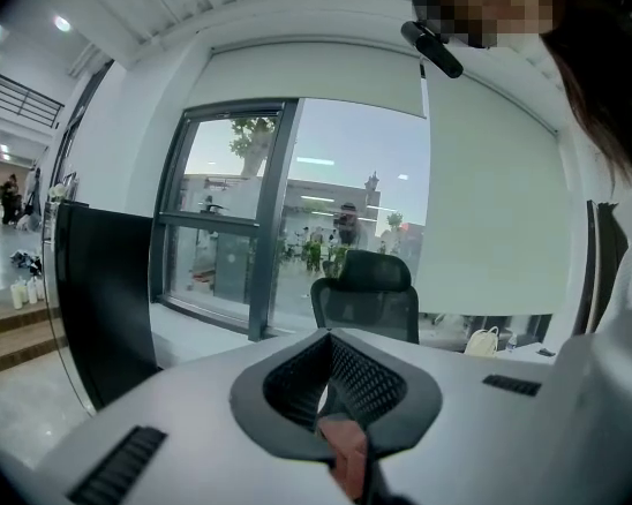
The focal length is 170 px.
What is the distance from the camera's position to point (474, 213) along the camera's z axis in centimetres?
79.2

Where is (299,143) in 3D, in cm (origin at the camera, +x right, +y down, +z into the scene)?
(-10.7, -65.2, 93.2)

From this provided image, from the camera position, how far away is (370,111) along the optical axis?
846 mm

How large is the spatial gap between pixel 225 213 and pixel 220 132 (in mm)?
615

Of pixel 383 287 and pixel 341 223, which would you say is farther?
pixel 341 223

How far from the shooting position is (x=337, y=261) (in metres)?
0.975

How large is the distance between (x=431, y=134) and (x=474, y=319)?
1.438 meters

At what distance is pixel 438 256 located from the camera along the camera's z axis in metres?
0.836

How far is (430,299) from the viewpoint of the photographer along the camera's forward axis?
0.853 meters

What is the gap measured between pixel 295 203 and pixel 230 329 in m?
0.901

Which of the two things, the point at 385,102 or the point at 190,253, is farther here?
the point at 190,253

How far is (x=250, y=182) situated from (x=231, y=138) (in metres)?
0.385

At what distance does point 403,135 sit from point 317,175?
579 mm

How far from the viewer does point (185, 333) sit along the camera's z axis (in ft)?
2.898

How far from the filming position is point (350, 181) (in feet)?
3.024

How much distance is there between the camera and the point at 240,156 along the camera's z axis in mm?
1002

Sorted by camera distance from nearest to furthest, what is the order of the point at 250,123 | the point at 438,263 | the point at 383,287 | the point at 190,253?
the point at 383,287, the point at 438,263, the point at 250,123, the point at 190,253

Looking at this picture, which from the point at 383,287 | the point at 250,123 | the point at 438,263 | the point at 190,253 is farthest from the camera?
the point at 190,253

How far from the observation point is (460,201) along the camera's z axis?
79.9 centimetres

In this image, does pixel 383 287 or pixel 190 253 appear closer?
pixel 383 287

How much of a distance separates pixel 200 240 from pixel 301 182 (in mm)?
813

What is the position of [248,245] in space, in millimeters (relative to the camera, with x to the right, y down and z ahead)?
(-423, -45, 1058)

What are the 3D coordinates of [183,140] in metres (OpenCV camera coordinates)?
(-1.039, -0.853, 1.023)
